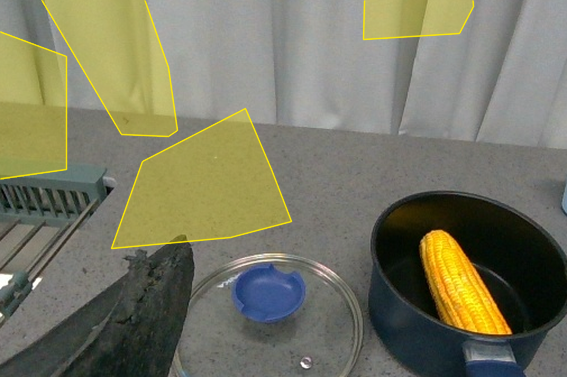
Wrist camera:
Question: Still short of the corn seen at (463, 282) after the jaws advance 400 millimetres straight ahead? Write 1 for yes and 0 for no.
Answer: 0

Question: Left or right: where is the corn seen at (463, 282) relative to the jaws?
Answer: right

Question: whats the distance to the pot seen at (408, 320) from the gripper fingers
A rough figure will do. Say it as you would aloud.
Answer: two hundred sixty-five millimetres

